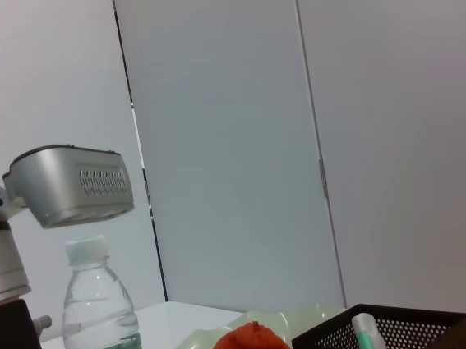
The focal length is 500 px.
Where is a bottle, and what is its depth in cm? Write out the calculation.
Position in the image: (101, 337)
Endpoints: (62, 324), (134, 313)
Size in pixels = √((134 − 62)² + (324 − 313)²) = 73 px
Real size ≈ 5.6 cm
Depth = focal length × real size ÷ size in pixels = 500 × 5.6 ÷ 73 = 38.4 cm
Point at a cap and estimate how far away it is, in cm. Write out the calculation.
Position in the image: (86, 250)
Endpoints: (66, 254), (106, 246)
Size in pixels = √((106 − 66)² + (254 − 246)²) = 41 px
Real size ≈ 3.1 cm
Depth = focal length × real size ÷ size in pixels = 500 × 3.1 ÷ 41 = 37.8 cm
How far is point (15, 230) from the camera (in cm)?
78.6
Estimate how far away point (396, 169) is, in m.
0.534
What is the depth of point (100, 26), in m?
0.882
